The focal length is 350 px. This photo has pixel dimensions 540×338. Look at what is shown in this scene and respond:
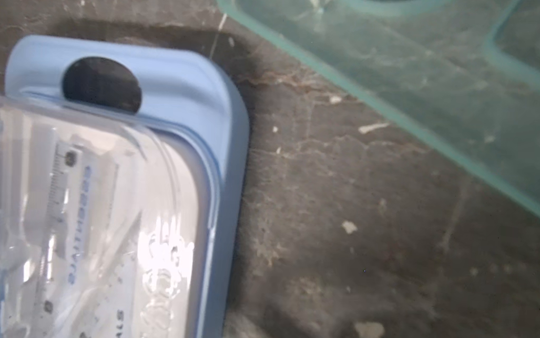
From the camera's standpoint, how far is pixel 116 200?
104 mm

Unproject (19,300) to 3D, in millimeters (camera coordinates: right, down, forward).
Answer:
(-96, 47, 129)

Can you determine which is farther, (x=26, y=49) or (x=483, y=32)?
(x=26, y=49)

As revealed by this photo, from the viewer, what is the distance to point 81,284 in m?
0.11

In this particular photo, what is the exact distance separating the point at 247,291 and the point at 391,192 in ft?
0.18

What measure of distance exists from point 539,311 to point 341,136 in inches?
2.34

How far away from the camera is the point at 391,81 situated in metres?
0.09

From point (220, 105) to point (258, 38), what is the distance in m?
0.03

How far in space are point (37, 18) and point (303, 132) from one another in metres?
0.12

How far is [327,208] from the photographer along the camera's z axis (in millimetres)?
103

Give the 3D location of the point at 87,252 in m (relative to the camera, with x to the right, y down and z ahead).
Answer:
(-0.060, 0.025, 0.111)

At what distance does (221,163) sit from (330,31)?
0.04 metres

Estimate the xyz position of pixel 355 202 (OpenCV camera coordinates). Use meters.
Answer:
(0.023, 0.009, 0.099)

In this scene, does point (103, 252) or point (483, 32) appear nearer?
point (483, 32)

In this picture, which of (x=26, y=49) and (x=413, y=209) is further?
(x=26, y=49)

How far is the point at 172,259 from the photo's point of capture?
98 millimetres

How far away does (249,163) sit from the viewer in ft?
0.36

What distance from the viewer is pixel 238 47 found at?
0.356ft

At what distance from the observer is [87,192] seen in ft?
0.35

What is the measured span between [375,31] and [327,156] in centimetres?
3.3

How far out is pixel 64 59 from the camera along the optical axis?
0.11m
